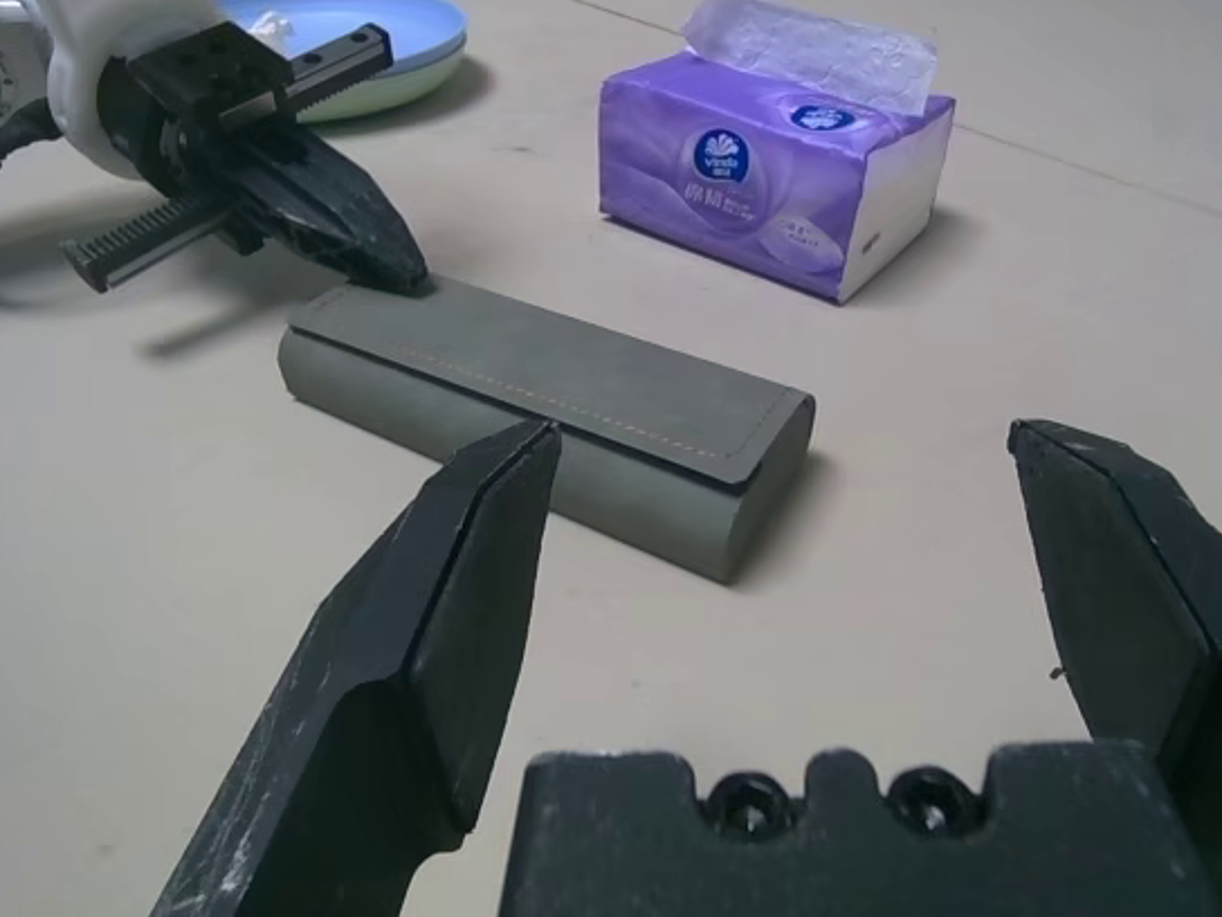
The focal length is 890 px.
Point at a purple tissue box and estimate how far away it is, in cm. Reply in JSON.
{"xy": [776, 169], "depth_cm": 32.7}
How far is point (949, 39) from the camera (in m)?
0.69
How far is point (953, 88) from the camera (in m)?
0.58
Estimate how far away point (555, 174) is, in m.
0.43
